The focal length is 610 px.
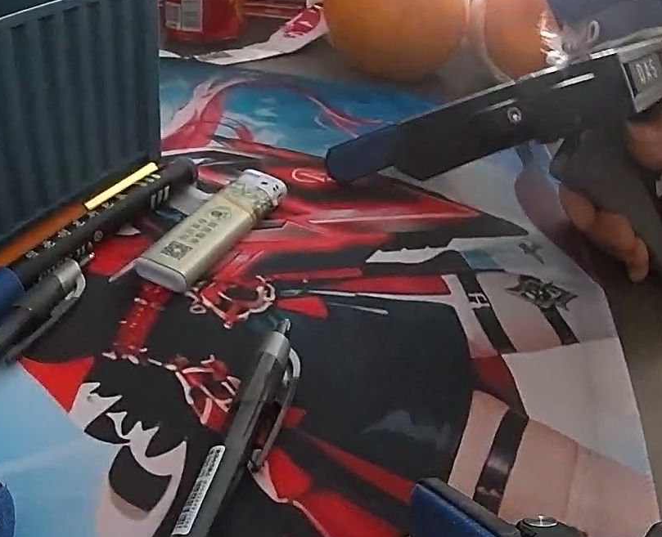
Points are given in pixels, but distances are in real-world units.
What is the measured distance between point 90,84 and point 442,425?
18.8cm

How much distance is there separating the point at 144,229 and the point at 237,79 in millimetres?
191

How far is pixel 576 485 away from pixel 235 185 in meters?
0.182

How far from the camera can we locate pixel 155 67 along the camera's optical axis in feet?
0.867

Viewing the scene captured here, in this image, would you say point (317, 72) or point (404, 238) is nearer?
point (404, 238)

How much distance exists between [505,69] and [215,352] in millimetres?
333

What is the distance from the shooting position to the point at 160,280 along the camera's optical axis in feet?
0.707

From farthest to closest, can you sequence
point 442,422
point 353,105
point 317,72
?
point 317,72
point 353,105
point 442,422

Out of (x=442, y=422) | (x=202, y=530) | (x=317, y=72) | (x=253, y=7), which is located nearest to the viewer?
(x=202, y=530)

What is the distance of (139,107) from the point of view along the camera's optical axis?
26.7cm

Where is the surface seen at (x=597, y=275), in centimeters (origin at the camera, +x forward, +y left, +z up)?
(27.5, -12.9, 0.0)

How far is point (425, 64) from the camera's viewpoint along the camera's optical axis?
0.426m

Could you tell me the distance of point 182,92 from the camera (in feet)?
1.223

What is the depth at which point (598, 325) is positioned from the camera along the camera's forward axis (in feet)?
0.800

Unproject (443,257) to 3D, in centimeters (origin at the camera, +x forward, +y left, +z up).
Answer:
(26.4, -4.9, 0.5)

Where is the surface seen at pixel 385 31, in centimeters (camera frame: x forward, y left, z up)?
(40.0, -4.2, 16.3)

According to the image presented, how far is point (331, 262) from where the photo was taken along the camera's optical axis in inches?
9.72

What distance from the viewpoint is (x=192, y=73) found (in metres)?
0.400

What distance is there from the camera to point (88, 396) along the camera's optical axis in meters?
0.175

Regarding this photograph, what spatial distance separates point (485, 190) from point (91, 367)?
223 millimetres

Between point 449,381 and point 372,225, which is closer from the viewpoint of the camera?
point 449,381

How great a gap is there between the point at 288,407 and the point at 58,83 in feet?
0.498

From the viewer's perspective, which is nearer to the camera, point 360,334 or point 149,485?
point 149,485
